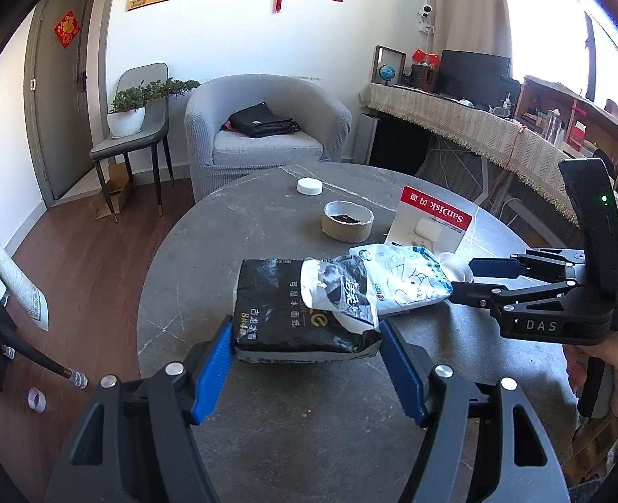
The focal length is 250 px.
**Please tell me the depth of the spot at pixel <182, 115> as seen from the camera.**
119.3 cm

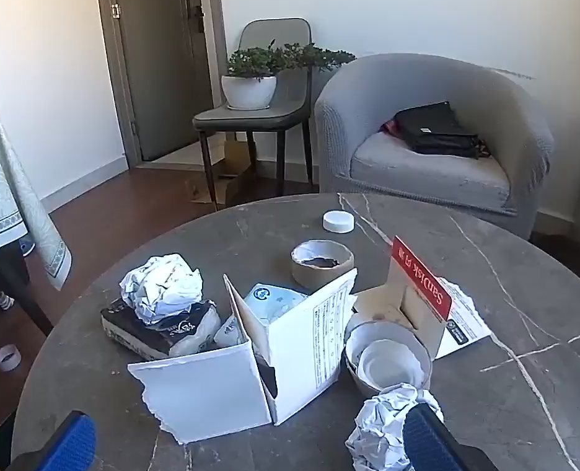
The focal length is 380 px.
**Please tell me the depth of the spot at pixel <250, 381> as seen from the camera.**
15.6 cm

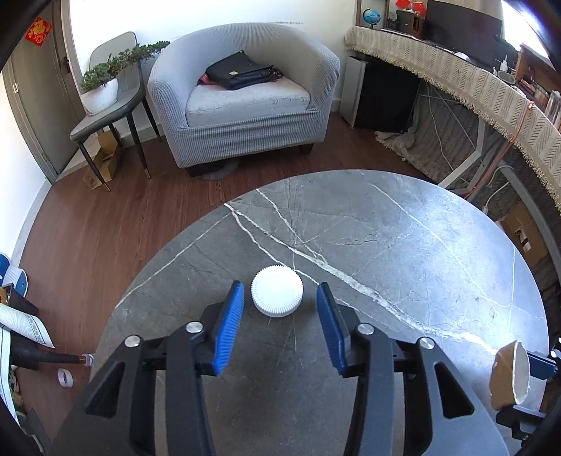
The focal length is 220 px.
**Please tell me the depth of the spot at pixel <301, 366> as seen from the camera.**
10.5 cm

